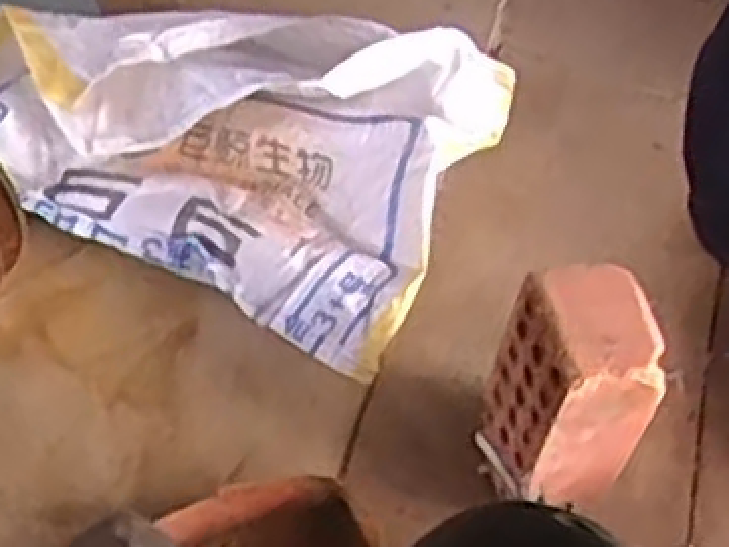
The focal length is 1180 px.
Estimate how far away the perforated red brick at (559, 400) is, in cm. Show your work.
Opposite edges: (571, 264), (571, 505)
Physical size ≈ 19.6 cm
Apparent size = 505 - 264 = 241 px
Depth = focal length · physical size / apparent size = 1180 · 19.6 / 241 = 96.0 cm
